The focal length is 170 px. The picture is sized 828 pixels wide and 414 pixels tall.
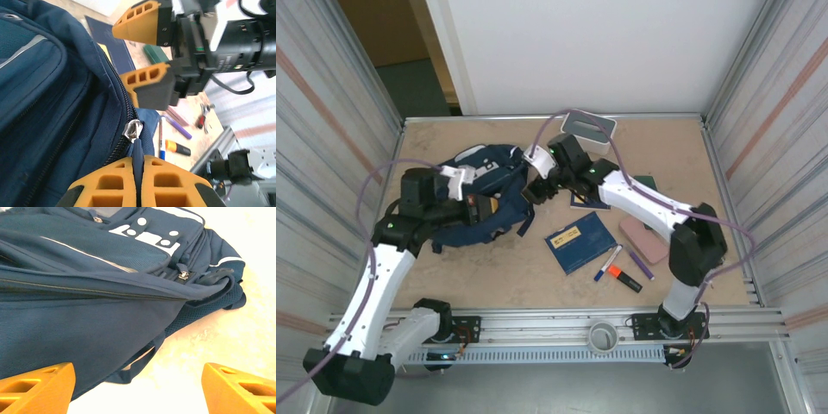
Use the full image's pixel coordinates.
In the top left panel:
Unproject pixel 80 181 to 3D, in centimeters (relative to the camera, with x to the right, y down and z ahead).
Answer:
(-2.2, 3.1, 6.7)

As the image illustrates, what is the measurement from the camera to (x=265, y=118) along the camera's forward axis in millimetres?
679

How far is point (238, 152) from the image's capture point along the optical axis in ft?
1.542

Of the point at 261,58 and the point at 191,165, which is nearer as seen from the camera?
the point at 261,58

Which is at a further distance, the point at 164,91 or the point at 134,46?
the point at 134,46

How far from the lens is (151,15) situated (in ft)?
0.636

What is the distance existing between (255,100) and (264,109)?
0.045 meters

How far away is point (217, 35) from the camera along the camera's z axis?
14.7 centimetres

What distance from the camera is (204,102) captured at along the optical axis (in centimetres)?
70.9

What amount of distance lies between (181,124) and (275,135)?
1.457ft

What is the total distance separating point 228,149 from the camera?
69.3cm

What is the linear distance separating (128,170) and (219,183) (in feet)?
1.962

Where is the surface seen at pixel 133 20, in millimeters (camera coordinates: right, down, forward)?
(-3, -97, 198)

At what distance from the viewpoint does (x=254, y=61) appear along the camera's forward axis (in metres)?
0.175

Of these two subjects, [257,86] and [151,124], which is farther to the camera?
[257,86]

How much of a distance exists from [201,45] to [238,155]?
43.2 cm

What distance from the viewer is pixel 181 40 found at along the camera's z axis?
177 mm

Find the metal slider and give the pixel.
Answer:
[132,130]
